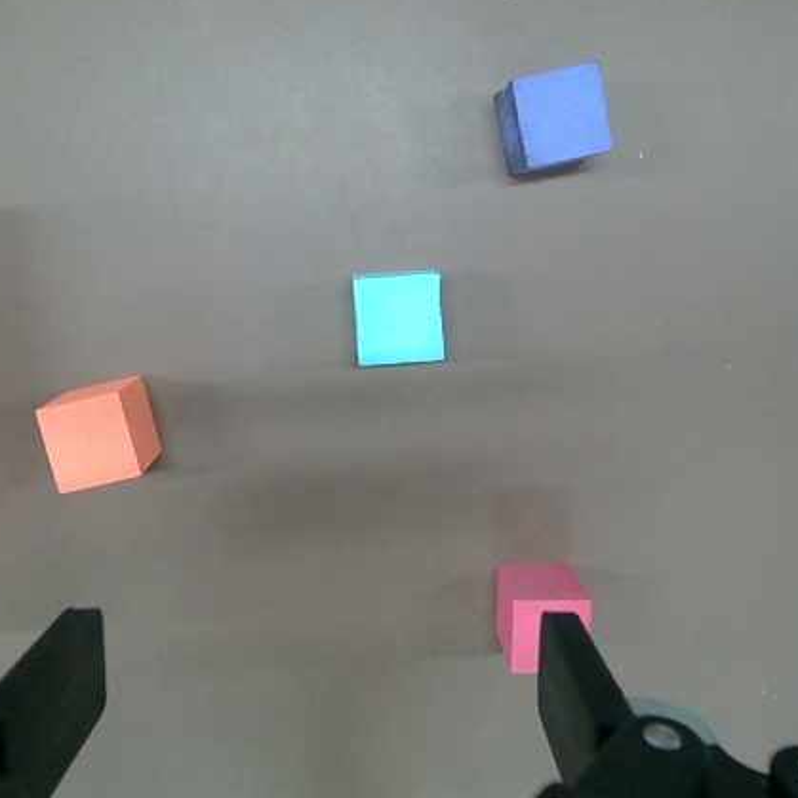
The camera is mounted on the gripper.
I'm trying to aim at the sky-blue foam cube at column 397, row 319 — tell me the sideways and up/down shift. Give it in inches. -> right 1.1 inches, then up 2.1 inches
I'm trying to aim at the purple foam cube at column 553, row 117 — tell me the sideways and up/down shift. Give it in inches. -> right 5.1 inches, then up 7.3 inches
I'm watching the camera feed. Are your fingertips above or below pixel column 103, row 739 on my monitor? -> above
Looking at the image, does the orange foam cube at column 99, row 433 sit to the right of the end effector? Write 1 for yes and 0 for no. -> 0
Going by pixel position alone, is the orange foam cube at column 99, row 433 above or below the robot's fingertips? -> above
